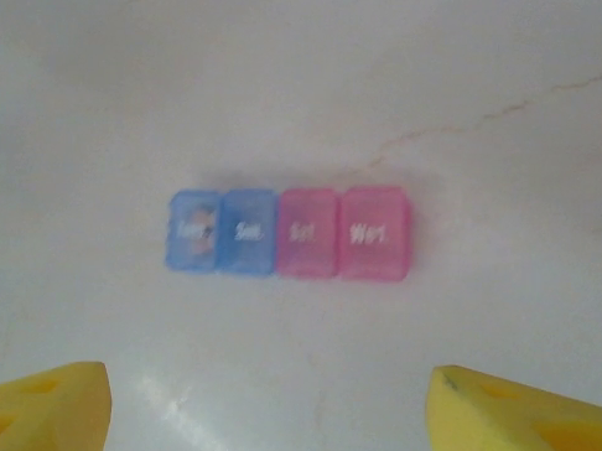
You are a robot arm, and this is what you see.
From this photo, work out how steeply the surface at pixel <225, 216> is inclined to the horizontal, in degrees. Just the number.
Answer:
4
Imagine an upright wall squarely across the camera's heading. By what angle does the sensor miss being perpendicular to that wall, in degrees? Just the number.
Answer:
19
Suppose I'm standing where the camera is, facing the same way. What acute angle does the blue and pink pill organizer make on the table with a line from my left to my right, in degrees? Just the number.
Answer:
3
